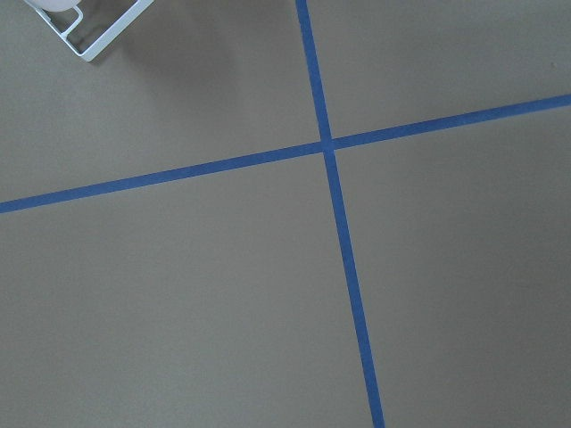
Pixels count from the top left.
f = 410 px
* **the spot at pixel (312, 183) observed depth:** 37 cm
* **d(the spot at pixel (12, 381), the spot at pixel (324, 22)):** 44 cm
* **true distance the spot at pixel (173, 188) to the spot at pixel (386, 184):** 19 cm
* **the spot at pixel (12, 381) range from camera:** 39 cm
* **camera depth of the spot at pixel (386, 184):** 37 cm
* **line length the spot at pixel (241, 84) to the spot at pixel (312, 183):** 11 cm
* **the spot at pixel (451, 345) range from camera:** 36 cm
